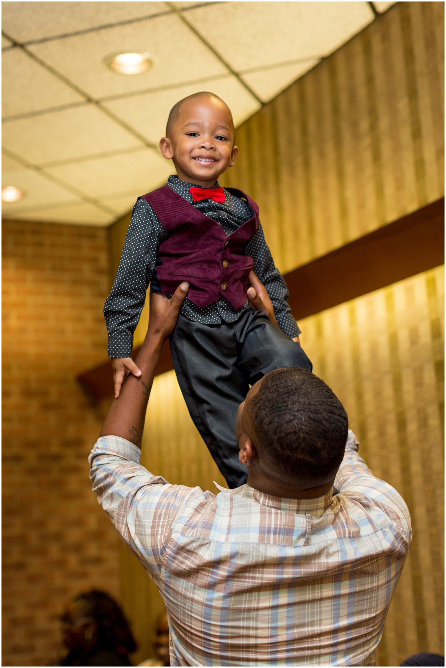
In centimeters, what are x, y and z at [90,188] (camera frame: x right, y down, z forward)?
(-101, -111, 464)

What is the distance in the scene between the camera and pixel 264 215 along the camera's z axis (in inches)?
147

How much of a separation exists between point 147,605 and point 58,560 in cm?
77

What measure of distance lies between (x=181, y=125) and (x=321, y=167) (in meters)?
1.97

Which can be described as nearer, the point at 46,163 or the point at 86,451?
the point at 46,163

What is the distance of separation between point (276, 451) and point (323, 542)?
0.59 feet

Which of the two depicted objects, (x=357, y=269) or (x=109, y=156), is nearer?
(x=357, y=269)

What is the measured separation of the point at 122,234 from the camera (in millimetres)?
5184

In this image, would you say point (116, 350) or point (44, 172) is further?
point (44, 172)

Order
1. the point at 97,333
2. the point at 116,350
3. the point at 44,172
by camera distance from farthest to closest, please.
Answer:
the point at 97,333 > the point at 44,172 > the point at 116,350

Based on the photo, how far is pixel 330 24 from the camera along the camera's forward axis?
119 inches

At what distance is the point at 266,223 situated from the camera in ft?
12.2

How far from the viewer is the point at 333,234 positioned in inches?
126

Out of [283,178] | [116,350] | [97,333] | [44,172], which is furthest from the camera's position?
[97,333]

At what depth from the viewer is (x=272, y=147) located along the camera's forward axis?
371cm

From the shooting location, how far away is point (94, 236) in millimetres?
5391

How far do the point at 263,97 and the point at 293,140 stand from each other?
40 cm

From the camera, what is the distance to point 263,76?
347 cm

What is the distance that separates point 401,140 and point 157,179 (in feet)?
7.33

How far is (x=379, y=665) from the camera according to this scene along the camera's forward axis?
9.38ft

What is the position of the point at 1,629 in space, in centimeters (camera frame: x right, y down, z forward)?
(-159, 211, 436)

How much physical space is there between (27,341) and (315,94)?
118 inches

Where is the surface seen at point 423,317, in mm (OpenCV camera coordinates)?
(888, -72, 2699)
